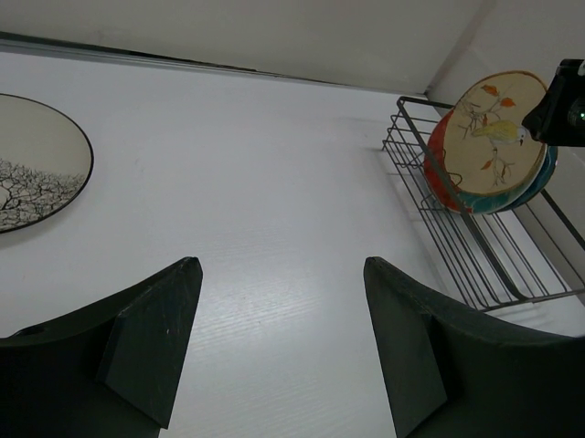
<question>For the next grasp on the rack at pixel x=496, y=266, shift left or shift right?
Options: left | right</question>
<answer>right</answer>
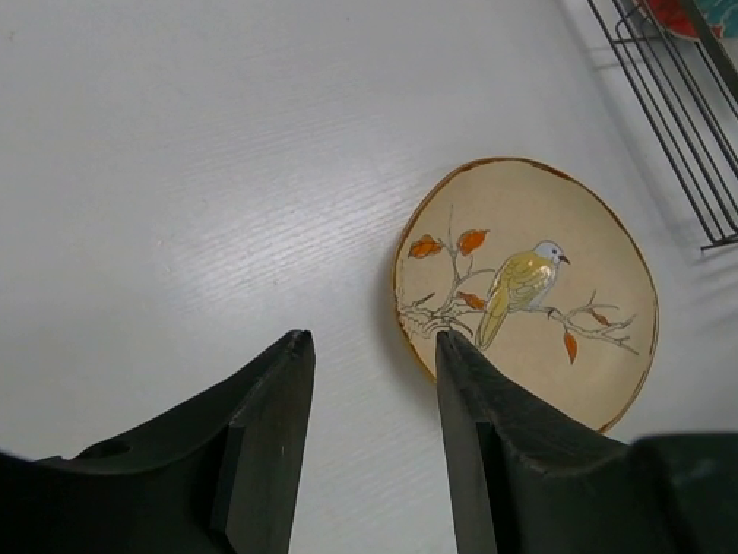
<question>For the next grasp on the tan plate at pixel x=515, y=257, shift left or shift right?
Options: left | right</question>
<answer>right</answer>
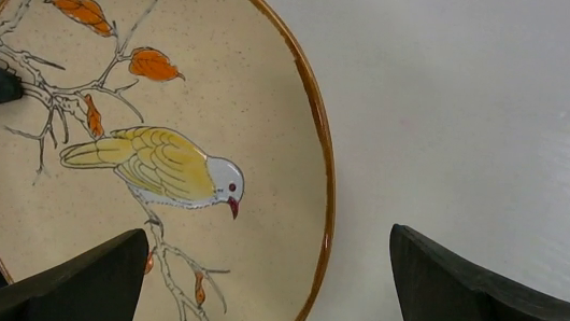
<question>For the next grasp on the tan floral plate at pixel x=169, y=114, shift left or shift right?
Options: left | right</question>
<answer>left</answer>
